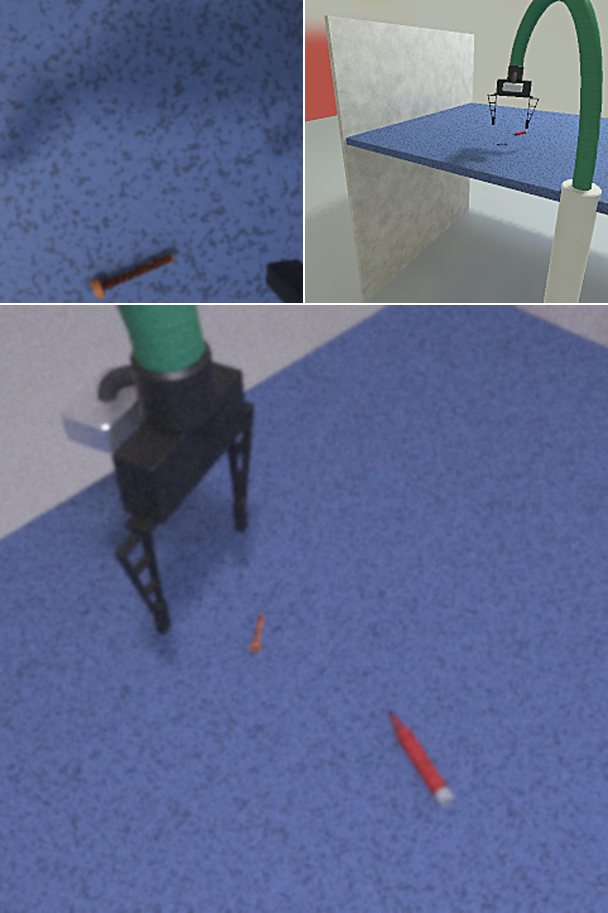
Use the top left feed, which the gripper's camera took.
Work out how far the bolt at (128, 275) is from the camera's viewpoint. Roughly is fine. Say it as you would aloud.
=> two hundred sixteen millimetres
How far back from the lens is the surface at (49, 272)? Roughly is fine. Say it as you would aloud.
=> two hundred sixteen millimetres
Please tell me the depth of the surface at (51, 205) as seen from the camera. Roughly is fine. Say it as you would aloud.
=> two hundred twelve millimetres
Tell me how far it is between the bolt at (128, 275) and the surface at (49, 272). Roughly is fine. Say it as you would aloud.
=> thirty-five millimetres
